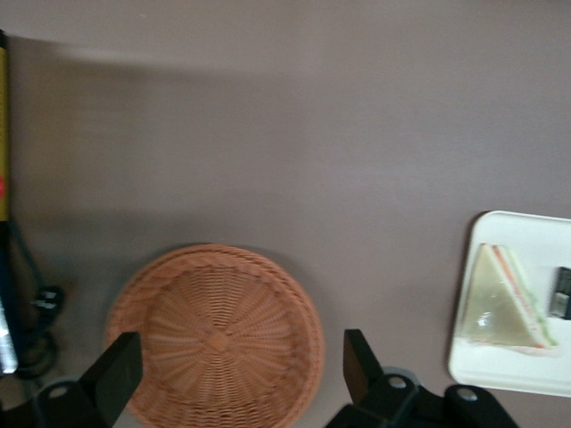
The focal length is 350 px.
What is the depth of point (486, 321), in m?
0.517
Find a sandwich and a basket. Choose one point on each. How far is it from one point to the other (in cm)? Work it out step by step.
Sandwich: pixel (502, 314), depth: about 51.6 cm
Basket: pixel (228, 325), depth: about 50.6 cm
Gap in the image plane: about 40.9 cm
Depth gap = 51.6 - 50.6 = 1.0 cm
Straight-line distance = sqrt(gap in the image plane^2 + depth gap^2) = sqrt(40.9^2 + 1.0^2) = 40.9 cm
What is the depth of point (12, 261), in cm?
50.1
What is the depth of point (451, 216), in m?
0.504
